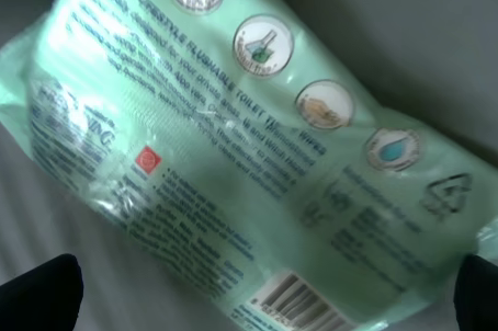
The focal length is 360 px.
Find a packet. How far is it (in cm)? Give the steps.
Position in the image: (169, 93)
Edge pixels: (55, 3), (438, 294)
Size in pixels = √((438 - 55)² + (294 - 3)²) = 481 px
Actual size ≈ 11.7 cm
Depth = focal length × actual size / size in pixels = 360 × 11.7 / 481 = 8.8 cm
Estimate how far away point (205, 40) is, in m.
0.078
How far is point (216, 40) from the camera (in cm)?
7.8
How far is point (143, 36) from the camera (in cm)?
7.8
